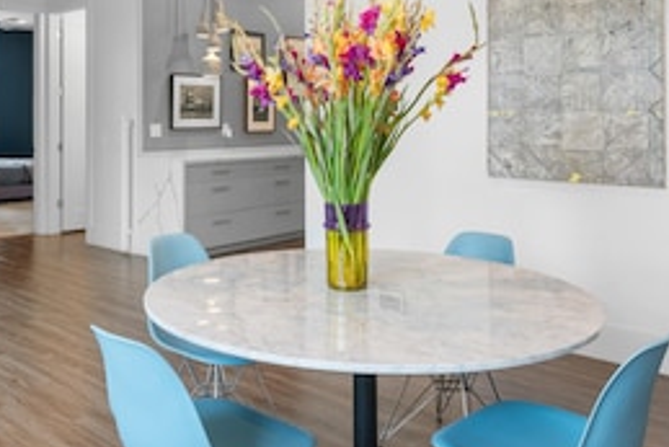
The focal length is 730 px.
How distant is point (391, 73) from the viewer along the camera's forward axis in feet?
6.89

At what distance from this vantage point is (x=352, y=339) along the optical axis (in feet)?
5.97

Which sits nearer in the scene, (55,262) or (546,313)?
(546,313)

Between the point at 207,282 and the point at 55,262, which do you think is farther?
the point at 55,262

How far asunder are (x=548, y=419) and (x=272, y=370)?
1.96 meters

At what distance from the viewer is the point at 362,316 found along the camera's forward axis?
2028 mm

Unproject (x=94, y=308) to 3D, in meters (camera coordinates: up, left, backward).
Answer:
(-0.55, 1.62, -4.80)

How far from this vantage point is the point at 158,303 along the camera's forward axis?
6.79ft

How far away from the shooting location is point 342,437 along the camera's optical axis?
304cm

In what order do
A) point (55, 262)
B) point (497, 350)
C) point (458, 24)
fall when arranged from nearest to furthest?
point (497, 350)
point (458, 24)
point (55, 262)

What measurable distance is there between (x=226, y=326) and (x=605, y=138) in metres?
2.65

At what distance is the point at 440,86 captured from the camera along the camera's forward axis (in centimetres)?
211

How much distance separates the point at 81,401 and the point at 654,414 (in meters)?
2.50

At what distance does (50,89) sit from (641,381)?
22.4 feet

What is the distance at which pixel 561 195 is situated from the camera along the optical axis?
4031 millimetres

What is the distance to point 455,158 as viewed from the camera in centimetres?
438

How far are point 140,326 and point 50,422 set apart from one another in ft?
4.56

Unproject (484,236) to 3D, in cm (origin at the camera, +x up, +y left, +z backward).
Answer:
(-4, -60, -313)

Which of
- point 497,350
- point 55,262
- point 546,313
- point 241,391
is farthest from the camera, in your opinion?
point 55,262

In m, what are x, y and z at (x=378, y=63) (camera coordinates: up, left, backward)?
(0.47, -0.12, -2.06)

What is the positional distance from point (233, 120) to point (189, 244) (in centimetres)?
457

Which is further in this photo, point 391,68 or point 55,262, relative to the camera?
point 55,262

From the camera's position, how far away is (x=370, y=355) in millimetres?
1703
